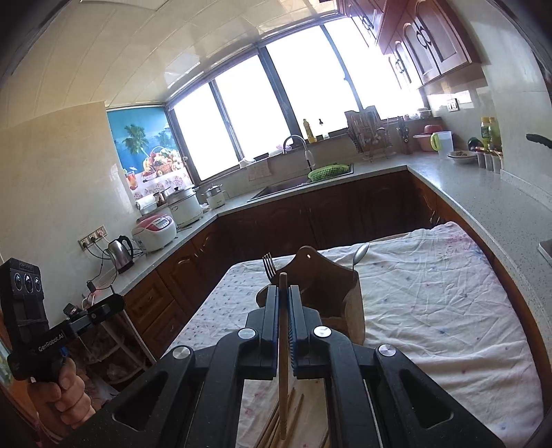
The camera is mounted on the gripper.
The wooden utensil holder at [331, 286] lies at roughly 30 cm from the camera.
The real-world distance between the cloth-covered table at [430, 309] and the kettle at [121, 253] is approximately 160 cm.
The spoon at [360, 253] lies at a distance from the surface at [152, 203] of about 181 cm.
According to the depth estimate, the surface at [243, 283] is 64 cm from the camera.
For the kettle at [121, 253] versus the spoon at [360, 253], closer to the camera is the spoon.
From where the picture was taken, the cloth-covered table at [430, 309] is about 30 cm away.
